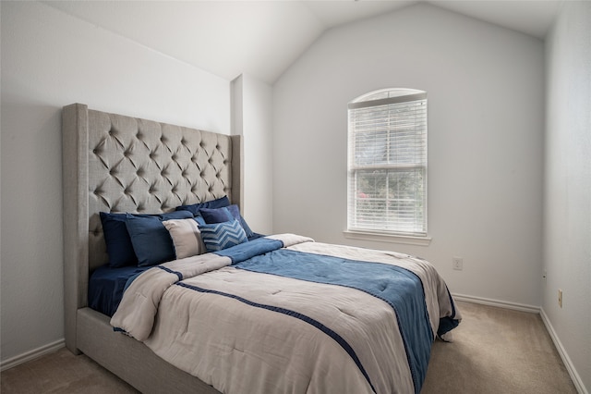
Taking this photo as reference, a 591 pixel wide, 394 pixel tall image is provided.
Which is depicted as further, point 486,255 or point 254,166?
point 254,166

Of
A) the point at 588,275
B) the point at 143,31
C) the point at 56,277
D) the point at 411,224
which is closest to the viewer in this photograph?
the point at 588,275

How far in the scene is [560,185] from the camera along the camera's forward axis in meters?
2.26

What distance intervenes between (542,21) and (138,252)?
346 cm

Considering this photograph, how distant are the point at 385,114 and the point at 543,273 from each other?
202 cm

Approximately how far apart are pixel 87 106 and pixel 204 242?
121cm

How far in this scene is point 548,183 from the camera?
8.61 ft

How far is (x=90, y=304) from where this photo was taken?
2.14 meters

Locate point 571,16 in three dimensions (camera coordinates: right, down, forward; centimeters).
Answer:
(170, -111, 203)

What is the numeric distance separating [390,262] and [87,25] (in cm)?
272

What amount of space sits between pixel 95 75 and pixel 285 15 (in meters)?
1.88

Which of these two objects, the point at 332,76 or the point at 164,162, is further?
the point at 332,76

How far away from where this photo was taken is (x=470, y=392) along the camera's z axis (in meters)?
1.76

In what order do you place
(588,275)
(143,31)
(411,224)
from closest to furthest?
1. (588,275)
2. (143,31)
3. (411,224)

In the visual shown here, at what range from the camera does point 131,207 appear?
2.57 meters

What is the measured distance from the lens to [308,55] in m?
3.91

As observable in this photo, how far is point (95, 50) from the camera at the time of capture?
2443mm

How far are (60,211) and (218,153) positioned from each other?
150 centimetres

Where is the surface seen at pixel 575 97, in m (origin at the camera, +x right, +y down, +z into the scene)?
(1.65, -0.59, 1.94)

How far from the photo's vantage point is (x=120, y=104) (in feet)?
8.59

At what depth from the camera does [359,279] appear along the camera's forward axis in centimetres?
176

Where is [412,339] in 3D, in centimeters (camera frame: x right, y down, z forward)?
(55, 68, 156)
